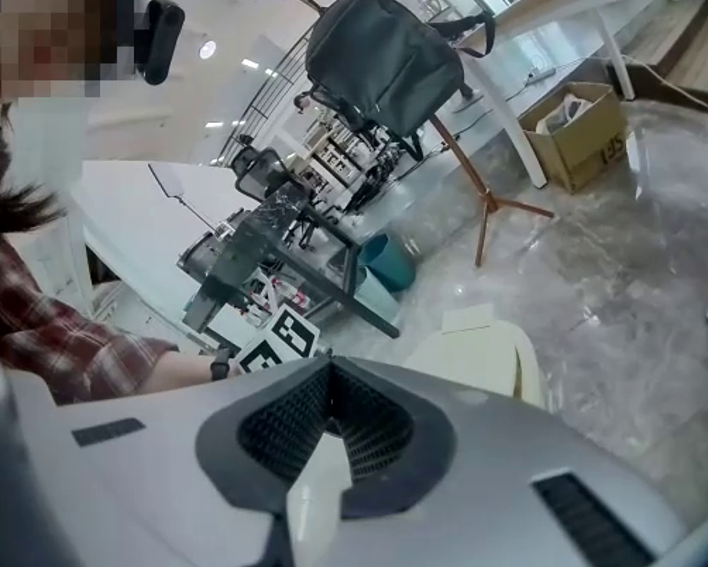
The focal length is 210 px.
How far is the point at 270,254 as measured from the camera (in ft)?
2.475

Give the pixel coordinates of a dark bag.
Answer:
[384,58]

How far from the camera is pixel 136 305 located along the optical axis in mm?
3398

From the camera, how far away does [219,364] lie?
0.738 feet

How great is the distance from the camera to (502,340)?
1.029ft

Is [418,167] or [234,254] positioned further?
[418,167]

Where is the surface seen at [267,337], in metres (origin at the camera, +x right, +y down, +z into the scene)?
(-0.090, 0.059, 0.213)

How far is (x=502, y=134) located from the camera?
80.6cm

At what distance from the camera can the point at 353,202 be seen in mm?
1934

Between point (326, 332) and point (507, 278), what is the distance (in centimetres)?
121.7

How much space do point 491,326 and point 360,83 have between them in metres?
0.699

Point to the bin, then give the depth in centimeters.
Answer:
(484, 353), 32.3 centimeters

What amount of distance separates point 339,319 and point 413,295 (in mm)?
633

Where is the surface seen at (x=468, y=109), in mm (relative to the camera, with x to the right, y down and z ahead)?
(962, -1349, 1281)

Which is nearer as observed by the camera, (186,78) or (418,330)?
(418,330)

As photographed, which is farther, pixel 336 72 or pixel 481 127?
pixel 481 127

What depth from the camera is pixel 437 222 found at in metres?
1.148

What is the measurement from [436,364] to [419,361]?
4.0 cm

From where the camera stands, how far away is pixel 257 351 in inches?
8.41
